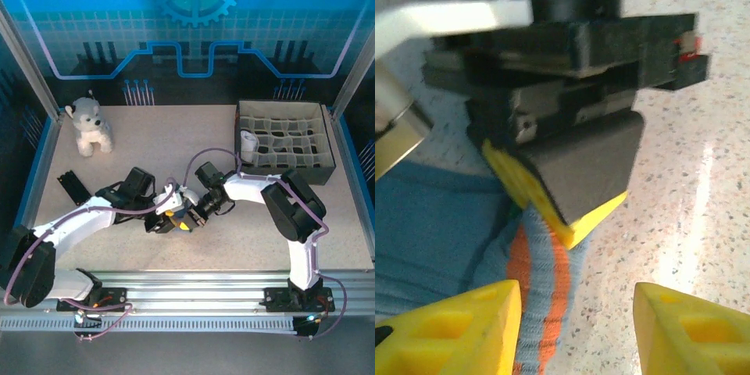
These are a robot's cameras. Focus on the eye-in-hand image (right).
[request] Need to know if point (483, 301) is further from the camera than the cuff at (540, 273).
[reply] no
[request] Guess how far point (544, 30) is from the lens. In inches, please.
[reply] about 2.7 inches
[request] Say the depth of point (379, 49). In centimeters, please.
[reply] about 6.5 centimeters
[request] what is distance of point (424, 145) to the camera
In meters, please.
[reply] about 0.190 meters
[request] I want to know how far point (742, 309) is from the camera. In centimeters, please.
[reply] about 18.0 centimeters
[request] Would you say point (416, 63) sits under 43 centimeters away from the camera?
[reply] yes
